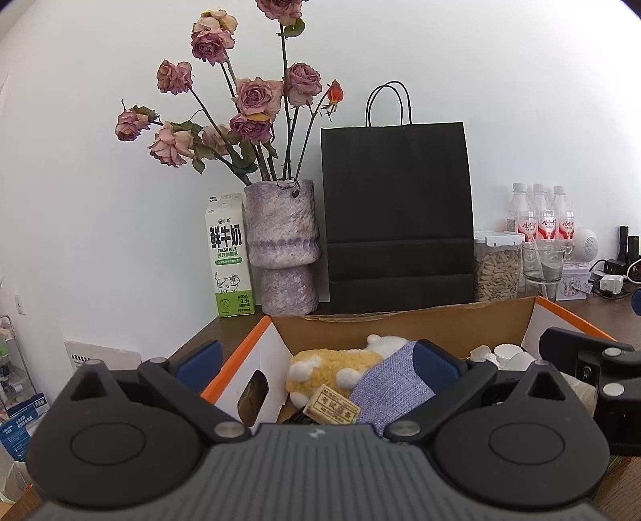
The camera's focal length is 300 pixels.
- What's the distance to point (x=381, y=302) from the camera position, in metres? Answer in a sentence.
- The camera sees point (x=381, y=302) at a depth of 0.499 metres.
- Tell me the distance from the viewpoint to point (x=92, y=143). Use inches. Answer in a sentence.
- Relative to the camera, point (x=92, y=143) sits at a depth of 25.0 inches.
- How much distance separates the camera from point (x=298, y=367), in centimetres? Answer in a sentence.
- From where the picture was taken, point (x=298, y=367) is about 25.8 centimetres away.
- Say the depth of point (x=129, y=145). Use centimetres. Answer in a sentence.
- Point (x=129, y=145) appears at a camera distance of 62.2 centimetres.
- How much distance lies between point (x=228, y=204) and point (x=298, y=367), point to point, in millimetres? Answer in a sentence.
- Between point (x=228, y=204) and point (x=298, y=367), the distance is 378 millimetres.
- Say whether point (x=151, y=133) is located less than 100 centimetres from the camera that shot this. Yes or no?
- yes
